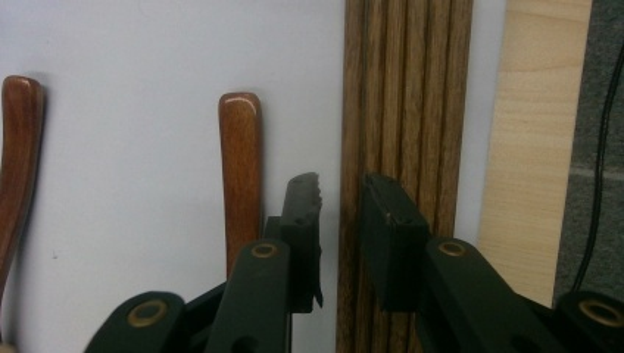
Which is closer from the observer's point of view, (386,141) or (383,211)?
(383,211)

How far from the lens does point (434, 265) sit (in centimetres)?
6.4

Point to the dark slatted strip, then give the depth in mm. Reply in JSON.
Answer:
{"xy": [403, 88], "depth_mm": 112}

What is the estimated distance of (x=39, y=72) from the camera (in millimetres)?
135

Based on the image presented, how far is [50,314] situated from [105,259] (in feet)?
0.111

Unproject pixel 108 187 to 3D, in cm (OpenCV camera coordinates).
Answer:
(-8.4, 0.4, 13.1)

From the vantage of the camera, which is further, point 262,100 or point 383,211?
point 262,100

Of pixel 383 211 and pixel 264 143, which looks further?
pixel 264 143

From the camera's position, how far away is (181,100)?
0.420 ft

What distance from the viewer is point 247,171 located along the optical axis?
0.382 ft

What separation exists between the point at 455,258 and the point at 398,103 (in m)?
0.063

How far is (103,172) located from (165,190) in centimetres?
2.8

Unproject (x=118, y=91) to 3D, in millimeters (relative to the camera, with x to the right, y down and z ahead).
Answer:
(-80, -35, 131)

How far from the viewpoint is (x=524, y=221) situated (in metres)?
0.131

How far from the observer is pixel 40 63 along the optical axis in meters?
0.135

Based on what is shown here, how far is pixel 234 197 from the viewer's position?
117mm

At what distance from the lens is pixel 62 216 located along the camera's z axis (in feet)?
0.435

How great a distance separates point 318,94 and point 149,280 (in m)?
0.100
